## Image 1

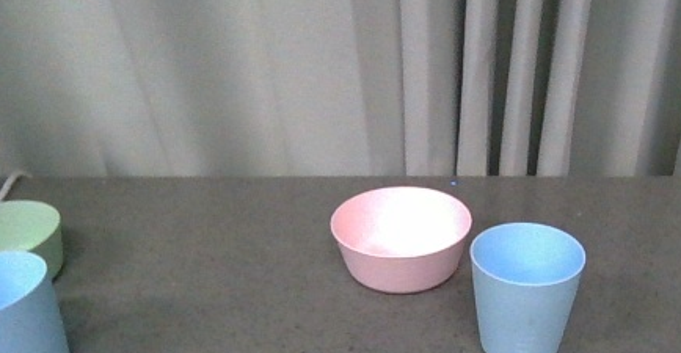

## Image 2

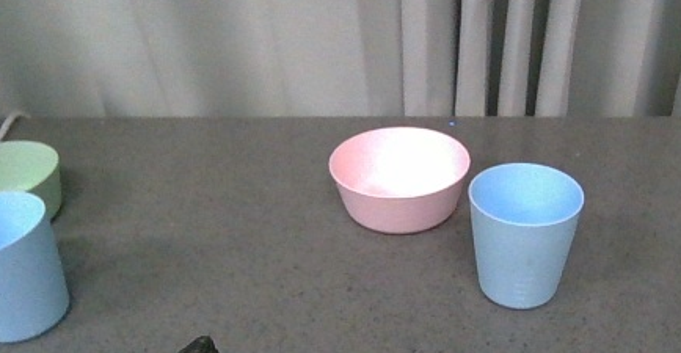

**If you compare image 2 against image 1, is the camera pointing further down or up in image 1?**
Up

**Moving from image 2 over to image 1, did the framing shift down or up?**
Up

